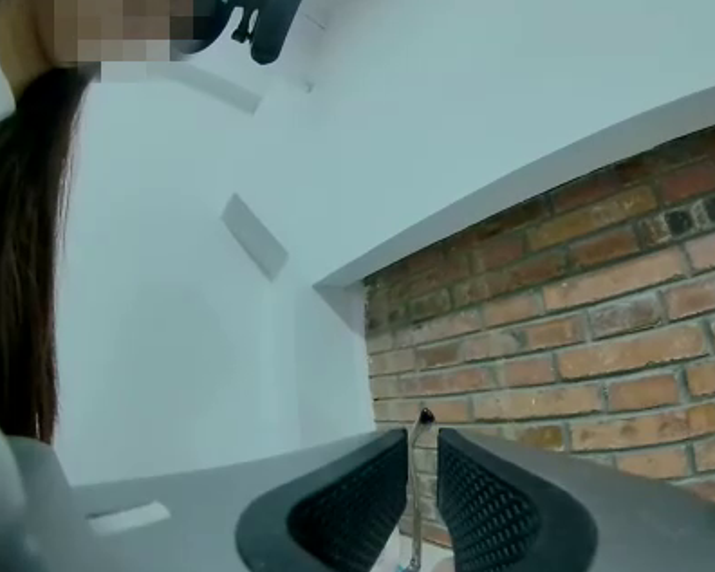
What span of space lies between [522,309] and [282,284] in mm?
571

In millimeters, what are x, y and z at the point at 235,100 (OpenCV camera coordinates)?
(-453, -637, 858)

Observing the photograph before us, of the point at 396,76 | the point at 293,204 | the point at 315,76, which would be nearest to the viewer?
the point at 396,76

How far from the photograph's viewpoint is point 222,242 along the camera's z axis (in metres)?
0.704

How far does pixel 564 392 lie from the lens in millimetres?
328

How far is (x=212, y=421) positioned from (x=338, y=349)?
34.2cm

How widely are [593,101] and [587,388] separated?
42.2cm

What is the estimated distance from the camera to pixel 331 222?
0.666 m

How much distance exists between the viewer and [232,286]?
2.229ft

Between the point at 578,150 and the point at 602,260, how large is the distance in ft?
0.589

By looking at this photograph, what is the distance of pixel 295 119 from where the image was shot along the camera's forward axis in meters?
0.939

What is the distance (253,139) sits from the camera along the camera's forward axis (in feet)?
2.749

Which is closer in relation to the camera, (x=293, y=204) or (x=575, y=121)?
(x=575, y=121)

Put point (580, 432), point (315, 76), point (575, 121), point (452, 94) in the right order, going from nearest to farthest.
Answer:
point (575, 121) → point (580, 432) → point (452, 94) → point (315, 76)

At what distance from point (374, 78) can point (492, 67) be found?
0.396m

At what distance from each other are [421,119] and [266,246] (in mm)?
487

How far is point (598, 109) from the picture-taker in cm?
22.5

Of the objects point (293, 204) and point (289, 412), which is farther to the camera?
point (293, 204)

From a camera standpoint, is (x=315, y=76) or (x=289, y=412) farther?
(x=315, y=76)

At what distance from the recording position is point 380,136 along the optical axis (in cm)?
57.0

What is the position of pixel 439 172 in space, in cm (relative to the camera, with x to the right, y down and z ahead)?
(12.9, -19.2, 42.1)

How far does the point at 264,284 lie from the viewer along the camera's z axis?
0.716 metres

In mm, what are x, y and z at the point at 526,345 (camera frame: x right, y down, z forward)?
(285, 103, 397)
